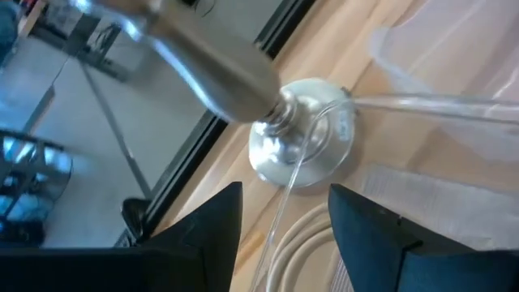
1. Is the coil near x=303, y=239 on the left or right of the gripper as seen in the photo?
Right
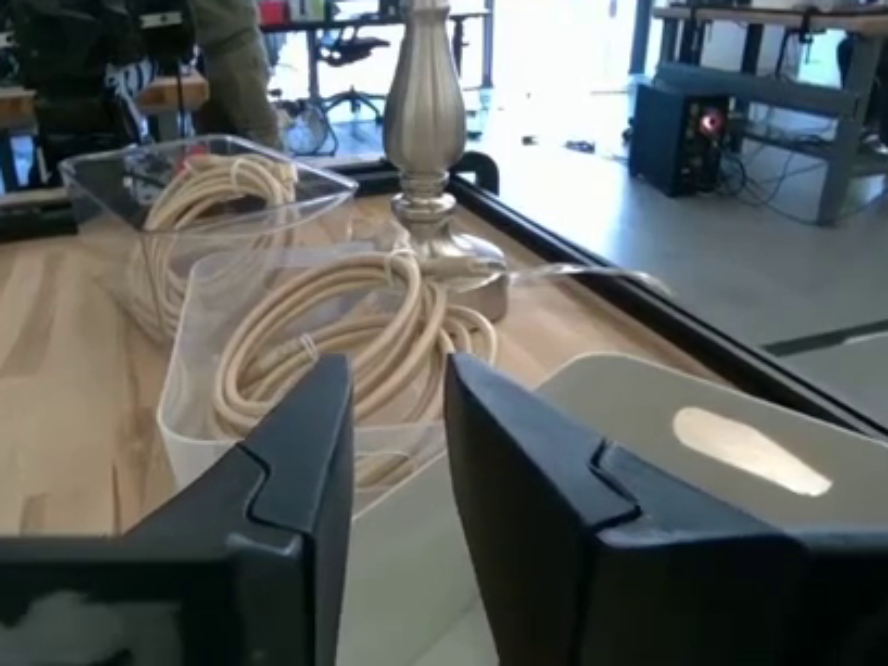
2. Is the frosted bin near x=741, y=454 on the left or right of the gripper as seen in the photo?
Right
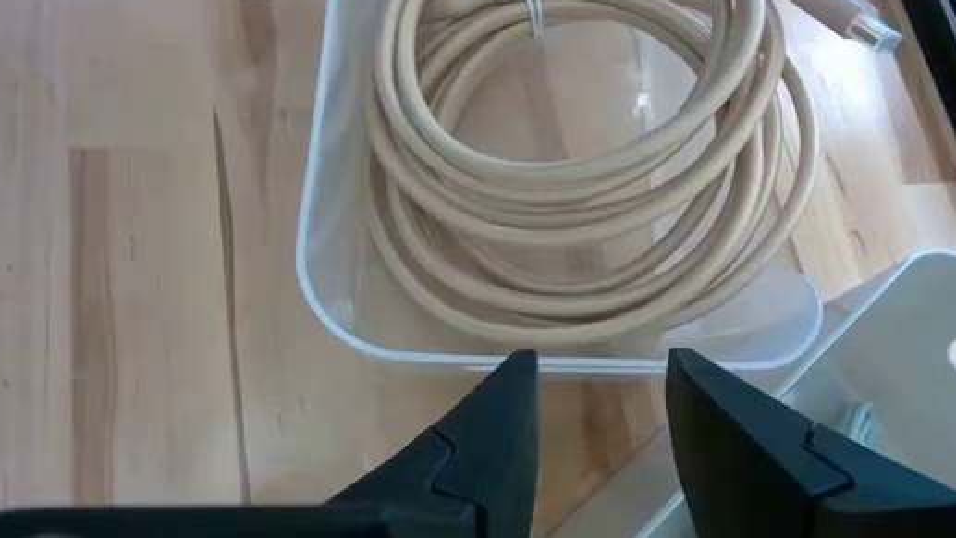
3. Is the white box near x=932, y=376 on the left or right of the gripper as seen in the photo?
Right
